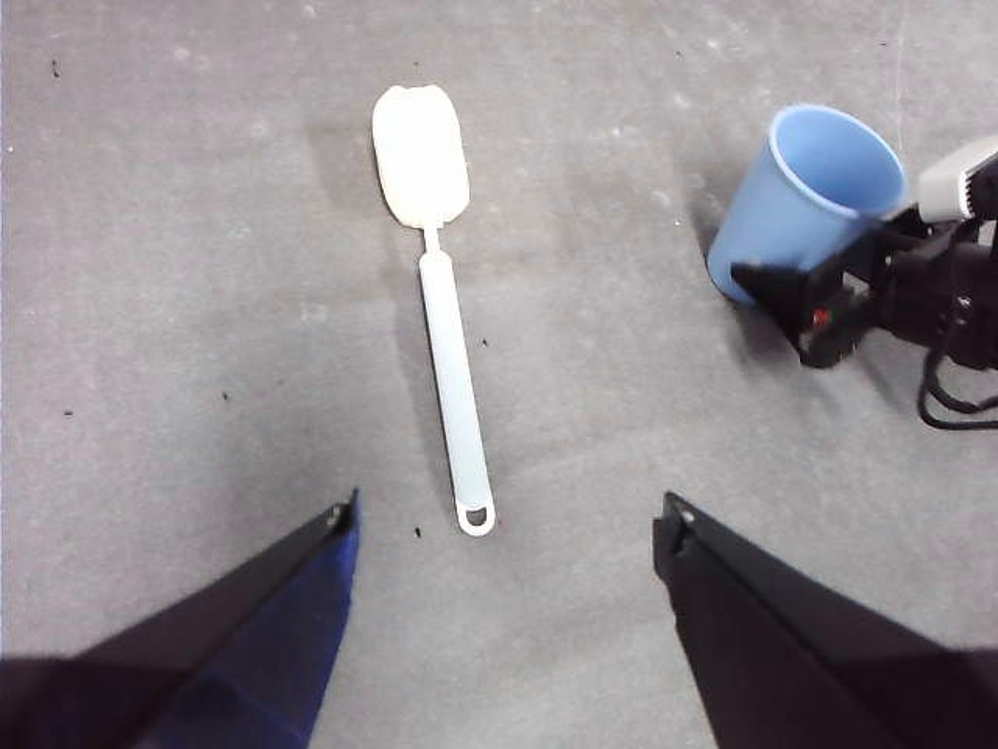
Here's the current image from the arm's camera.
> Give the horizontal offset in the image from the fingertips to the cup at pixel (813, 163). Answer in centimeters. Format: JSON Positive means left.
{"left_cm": -18.1}
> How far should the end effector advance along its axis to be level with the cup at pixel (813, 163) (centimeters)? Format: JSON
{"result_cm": 33.0}
